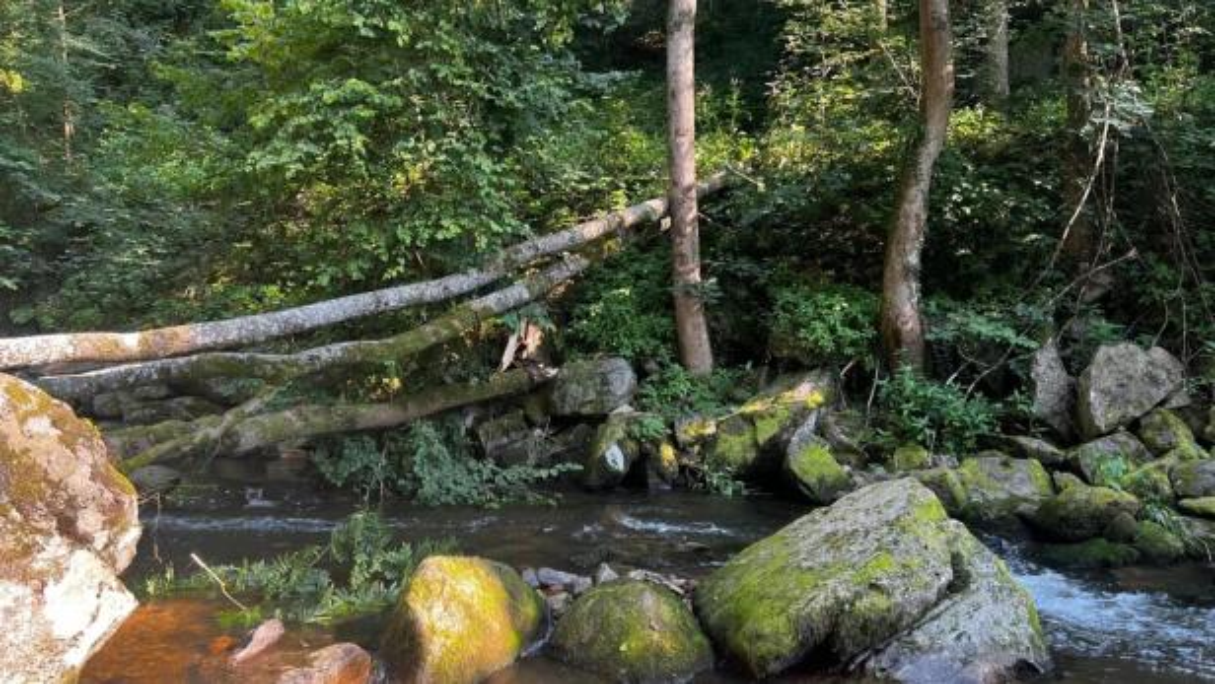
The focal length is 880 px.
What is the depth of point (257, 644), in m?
5.33
